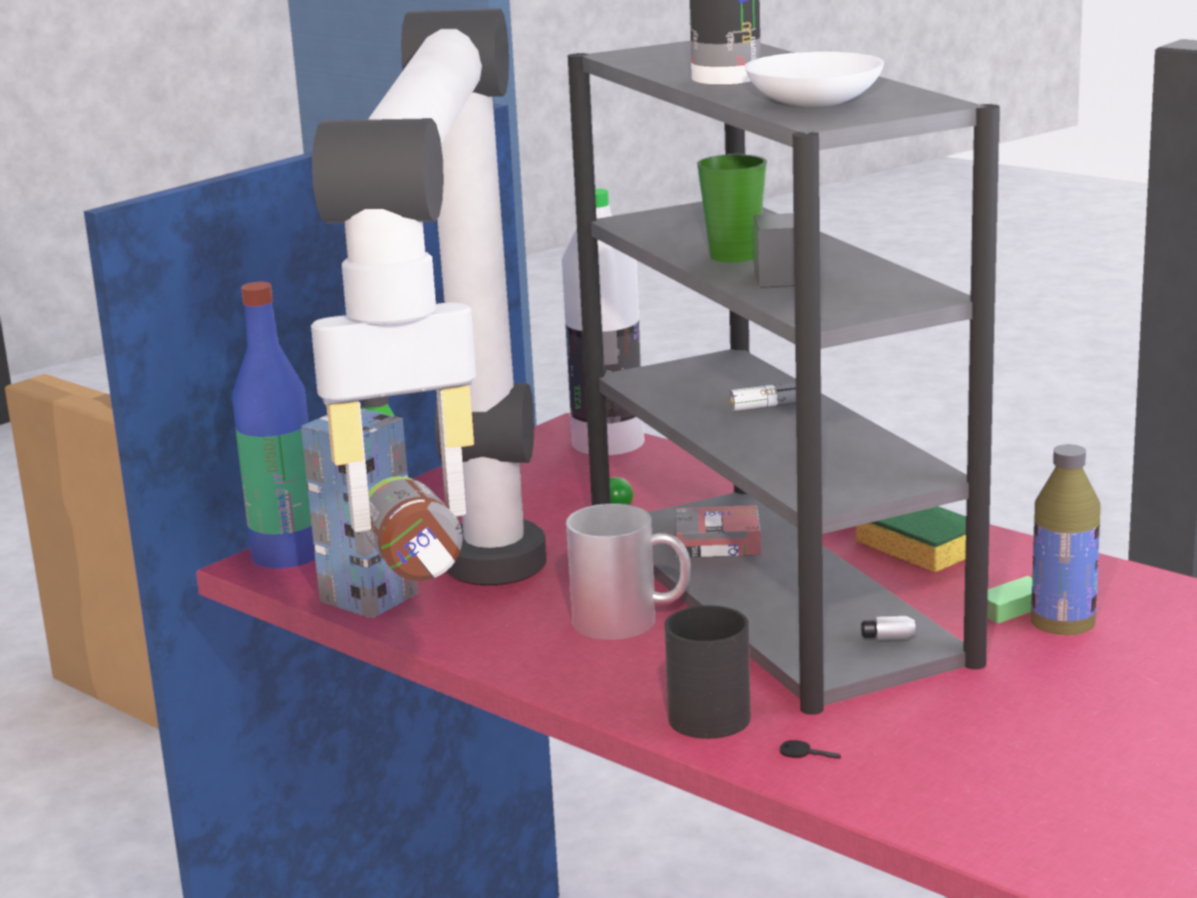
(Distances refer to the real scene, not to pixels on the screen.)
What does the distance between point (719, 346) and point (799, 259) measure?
11.596ft

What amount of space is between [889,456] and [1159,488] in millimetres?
1576

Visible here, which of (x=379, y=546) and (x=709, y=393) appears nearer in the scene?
(x=379, y=546)

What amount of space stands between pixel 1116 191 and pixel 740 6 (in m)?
4.927

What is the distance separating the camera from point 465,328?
163.3cm

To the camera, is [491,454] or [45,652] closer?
[491,454]

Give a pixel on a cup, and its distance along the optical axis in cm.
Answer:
(731, 203), 183.4 cm

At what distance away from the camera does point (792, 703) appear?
1.787 m

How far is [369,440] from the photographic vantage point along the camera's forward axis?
194.0cm

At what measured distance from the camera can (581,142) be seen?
1.993 metres

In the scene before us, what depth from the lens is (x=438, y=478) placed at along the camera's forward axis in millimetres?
2337

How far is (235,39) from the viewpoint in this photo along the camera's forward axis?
532.0 centimetres

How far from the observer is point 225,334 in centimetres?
219.0

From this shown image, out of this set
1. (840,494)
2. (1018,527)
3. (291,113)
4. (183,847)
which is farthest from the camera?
(291,113)

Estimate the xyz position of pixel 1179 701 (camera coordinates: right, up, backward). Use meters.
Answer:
(0.512, -0.223, -1.757)

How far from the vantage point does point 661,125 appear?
245.23 inches

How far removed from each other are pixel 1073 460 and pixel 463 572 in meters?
0.627

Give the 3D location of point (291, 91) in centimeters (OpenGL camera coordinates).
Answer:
(-84.0, 98.0, -545.7)

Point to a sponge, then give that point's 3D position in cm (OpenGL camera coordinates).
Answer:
(919, 537), at (32.7, -9.0, -203.1)
